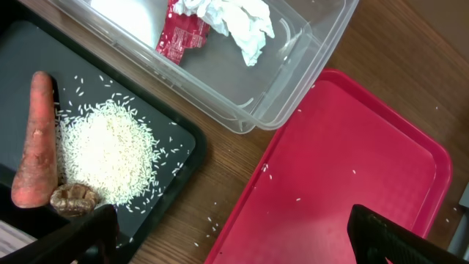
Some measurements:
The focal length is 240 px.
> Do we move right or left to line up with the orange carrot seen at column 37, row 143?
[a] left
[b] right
a
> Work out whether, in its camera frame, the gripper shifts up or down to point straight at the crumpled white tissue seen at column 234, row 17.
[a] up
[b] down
a
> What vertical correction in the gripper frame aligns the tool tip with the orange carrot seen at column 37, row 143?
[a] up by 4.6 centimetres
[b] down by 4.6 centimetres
b
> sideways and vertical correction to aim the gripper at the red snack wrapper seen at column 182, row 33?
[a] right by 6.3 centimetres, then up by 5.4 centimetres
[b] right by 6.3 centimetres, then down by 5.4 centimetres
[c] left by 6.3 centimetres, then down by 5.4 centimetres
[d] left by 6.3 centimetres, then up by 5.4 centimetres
d
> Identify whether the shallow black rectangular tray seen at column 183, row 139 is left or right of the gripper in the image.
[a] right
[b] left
b
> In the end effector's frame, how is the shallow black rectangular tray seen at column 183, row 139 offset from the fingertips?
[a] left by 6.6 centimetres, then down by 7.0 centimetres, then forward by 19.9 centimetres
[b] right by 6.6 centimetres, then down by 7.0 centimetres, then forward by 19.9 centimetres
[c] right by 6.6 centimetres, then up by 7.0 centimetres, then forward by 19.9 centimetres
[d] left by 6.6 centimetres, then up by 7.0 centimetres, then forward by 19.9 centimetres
a
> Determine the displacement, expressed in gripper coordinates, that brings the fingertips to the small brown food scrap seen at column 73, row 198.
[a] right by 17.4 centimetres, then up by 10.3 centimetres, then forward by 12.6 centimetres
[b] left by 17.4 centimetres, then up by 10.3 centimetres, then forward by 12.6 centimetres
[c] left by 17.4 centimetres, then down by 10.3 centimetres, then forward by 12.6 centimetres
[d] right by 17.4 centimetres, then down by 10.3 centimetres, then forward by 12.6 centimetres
c
